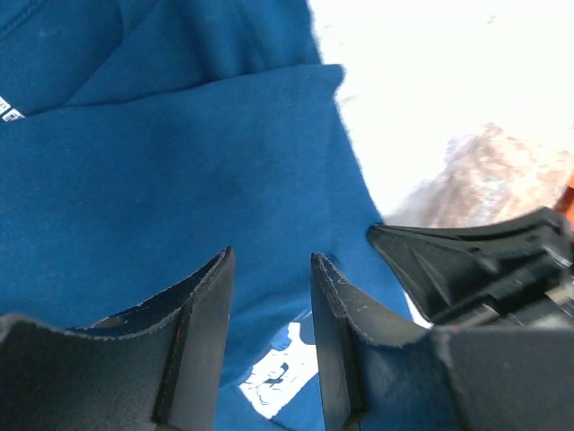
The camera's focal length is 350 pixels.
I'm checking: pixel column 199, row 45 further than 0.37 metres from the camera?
no
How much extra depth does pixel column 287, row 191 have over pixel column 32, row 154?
0.080 metres
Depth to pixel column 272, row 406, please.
0.317 metres
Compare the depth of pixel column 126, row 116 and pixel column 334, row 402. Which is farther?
pixel column 126, row 116
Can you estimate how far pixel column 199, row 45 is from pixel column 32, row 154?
0.083 metres
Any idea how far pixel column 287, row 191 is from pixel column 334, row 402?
0.153 metres
